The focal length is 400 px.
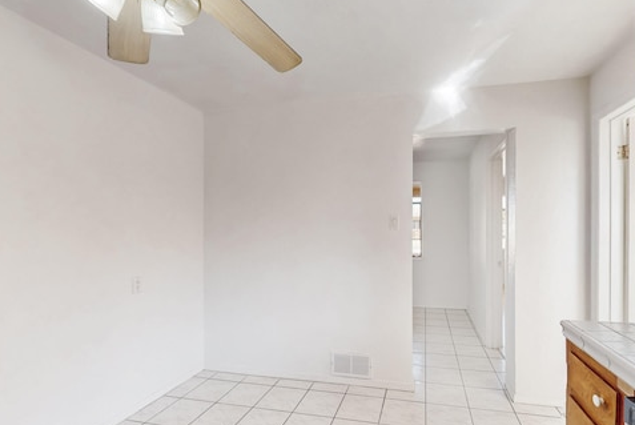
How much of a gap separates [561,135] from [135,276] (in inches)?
124

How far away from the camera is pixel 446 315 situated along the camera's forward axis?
5989 millimetres

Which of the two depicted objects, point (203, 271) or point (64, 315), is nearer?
point (64, 315)

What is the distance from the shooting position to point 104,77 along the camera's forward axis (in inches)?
99.0

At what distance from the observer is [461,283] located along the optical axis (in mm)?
6382

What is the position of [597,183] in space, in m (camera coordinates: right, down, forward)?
(1.83, -0.19, 2.85)

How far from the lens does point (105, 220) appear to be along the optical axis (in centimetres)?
248

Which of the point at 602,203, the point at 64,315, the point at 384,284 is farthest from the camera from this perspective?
the point at 384,284

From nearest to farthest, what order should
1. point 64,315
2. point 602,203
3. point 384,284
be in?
point 64,315 → point 602,203 → point 384,284

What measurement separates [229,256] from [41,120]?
6.14 feet

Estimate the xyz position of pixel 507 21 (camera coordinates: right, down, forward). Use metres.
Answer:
(0.96, -0.97, 2.20)

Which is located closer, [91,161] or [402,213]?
[91,161]

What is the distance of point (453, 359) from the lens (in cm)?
400

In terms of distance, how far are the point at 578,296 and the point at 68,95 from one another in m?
3.58

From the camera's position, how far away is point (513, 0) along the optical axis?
199cm

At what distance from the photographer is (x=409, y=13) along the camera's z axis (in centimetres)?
210

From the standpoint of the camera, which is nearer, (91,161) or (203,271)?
(91,161)

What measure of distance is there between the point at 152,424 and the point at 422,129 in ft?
9.47

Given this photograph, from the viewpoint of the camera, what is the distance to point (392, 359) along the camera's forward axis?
328cm

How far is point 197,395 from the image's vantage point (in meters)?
3.03

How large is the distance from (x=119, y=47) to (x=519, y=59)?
233cm

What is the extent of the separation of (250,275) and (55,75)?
6.84 ft

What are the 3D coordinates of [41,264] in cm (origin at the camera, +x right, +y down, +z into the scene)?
(-146, 28, 202)
